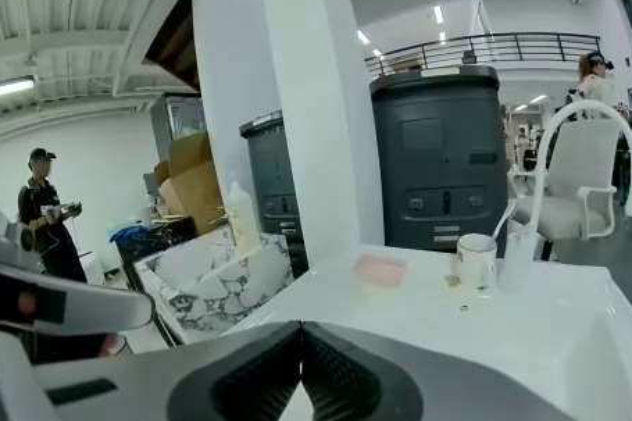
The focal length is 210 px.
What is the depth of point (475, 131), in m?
0.585
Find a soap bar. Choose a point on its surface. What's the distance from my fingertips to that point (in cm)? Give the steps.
Where the fingertips would meet: pixel (291, 321), depth ≈ 10.7 cm
Soap bar: pixel (371, 270), depth ≈ 49.8 cm
Ahead = object depth - fingertip depth = 49.8 - 10.7 = 39.1 cm
Right of the fingertips ≈ 17.2 cm
Down from the fingertips ≈ 6.5 cm
Distance = √(ahead² + right² + down²) = √(39.1² + 17.2² + 6.5²) = 43.2 cm
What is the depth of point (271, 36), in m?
0.526
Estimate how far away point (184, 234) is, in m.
1.279
